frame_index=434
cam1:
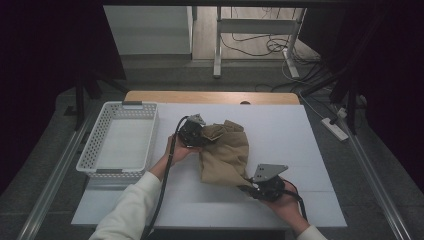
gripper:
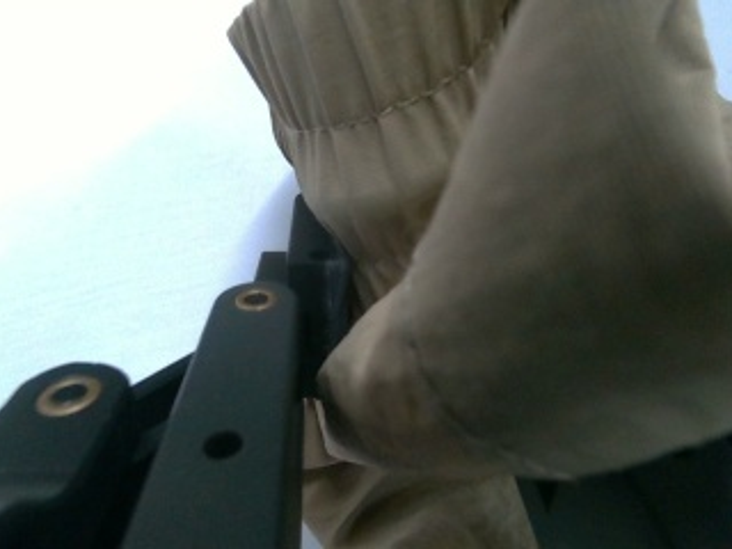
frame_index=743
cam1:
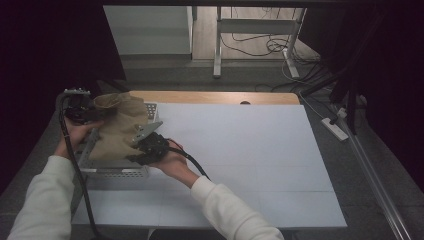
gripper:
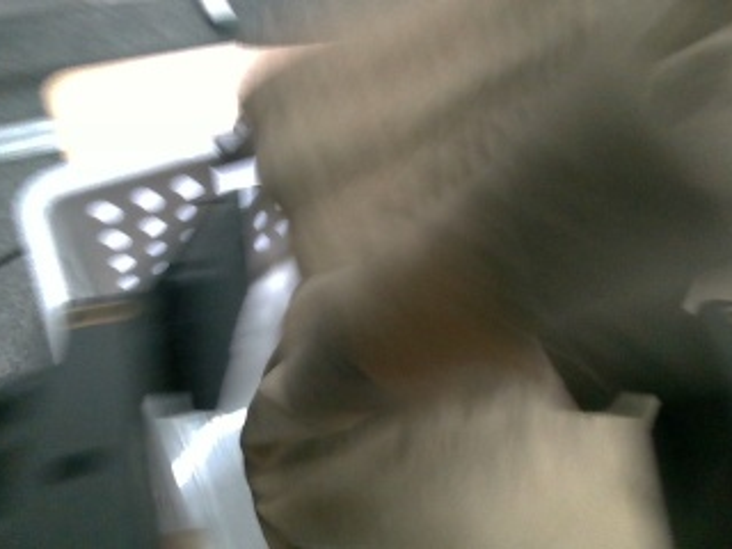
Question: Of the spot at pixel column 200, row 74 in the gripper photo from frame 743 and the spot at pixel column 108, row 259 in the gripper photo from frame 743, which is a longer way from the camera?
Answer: spot at pixel column 200, row 74 in the gripper photo from frame 743

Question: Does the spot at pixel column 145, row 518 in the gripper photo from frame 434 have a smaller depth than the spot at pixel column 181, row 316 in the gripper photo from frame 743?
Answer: Yes

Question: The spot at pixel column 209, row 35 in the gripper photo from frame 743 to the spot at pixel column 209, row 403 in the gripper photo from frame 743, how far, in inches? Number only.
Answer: 56.7

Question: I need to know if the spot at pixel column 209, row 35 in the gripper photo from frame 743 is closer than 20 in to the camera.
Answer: No

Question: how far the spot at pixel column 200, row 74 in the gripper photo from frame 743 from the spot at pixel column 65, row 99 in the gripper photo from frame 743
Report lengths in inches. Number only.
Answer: 3.3

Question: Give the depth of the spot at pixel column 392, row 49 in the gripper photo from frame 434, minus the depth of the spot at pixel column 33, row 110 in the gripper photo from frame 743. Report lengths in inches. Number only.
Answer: -38.2

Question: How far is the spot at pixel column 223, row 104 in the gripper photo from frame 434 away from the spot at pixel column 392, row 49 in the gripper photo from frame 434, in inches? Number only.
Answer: 6.1

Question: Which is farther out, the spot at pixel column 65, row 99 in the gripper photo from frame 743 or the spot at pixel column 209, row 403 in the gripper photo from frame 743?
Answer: spot at pixel column 65, row 99 in the gripper photo from frame 743

